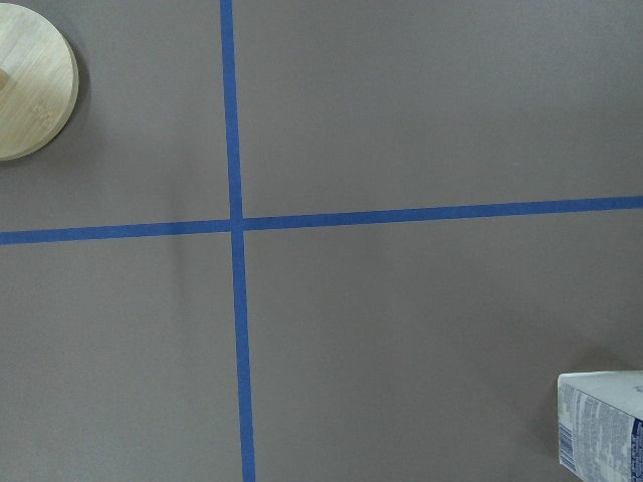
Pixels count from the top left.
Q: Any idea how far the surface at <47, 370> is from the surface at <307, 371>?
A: 0.204 m
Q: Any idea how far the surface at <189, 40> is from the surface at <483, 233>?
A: 0.285 m
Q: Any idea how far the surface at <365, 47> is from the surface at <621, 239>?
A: 0.260 m
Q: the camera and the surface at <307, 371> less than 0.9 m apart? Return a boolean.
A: true
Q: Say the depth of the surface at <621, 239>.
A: 0.379 m
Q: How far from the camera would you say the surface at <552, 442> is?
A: 0.371 m
